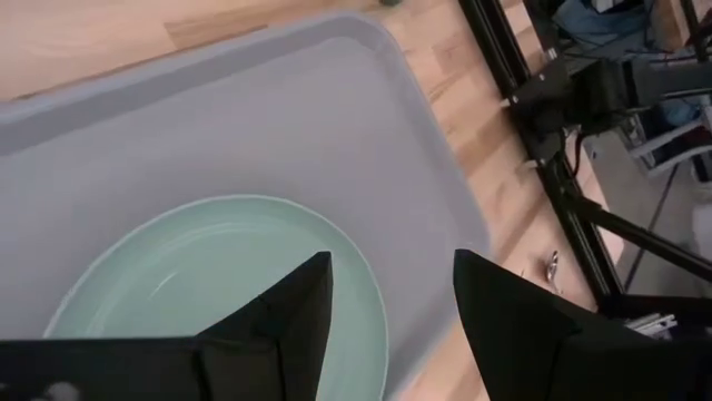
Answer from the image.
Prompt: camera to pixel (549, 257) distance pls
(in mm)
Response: 585 millimetres

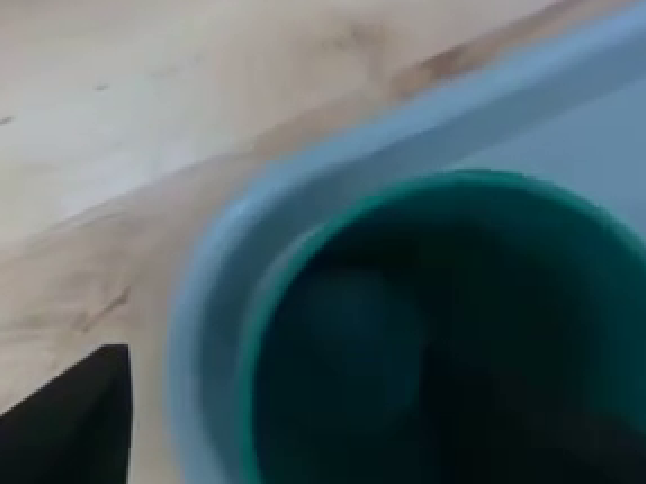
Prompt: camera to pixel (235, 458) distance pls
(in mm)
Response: 211 millimetres

